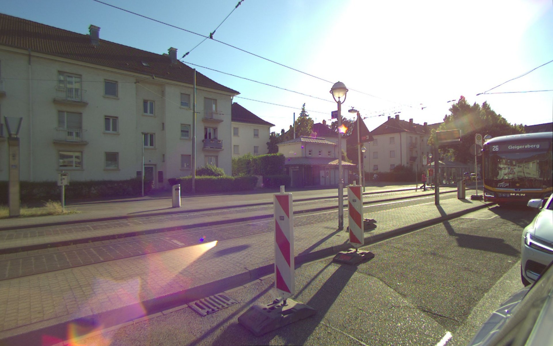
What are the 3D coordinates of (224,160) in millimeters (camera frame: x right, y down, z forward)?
(-5211, -920, 30658)

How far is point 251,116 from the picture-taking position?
51430 millimetres

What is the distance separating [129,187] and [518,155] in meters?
25.9

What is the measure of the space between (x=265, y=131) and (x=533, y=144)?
4204 centimetres

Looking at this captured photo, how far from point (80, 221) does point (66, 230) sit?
65.5 inches

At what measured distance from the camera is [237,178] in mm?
26418

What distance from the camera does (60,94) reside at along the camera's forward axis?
21.3 m

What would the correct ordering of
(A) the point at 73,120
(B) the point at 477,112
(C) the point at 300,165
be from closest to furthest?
(A) the point at 73,120 → (C) the point at 300,165 → (B) the point at 477,112

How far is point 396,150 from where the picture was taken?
6185 cm

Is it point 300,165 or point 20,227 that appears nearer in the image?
point 20,227

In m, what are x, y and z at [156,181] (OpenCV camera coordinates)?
(-10.79, 1.06, 26.54)

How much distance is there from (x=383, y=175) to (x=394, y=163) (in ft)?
37.9

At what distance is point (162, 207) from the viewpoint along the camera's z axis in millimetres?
13336

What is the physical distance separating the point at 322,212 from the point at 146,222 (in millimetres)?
6497

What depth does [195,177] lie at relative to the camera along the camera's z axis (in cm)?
2387

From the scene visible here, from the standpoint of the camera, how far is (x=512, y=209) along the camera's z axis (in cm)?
1164

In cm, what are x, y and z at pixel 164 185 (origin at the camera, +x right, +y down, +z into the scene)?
(-1007, 140, 2663)

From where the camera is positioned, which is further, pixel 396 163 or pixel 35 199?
pixel 396 163

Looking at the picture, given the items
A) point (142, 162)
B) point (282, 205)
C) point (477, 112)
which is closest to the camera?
point (282, 205)

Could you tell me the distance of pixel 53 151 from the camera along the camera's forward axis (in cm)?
2110

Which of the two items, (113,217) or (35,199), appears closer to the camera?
(113,217)

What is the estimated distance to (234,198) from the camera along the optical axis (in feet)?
62.1

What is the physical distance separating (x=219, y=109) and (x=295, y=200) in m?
17.1
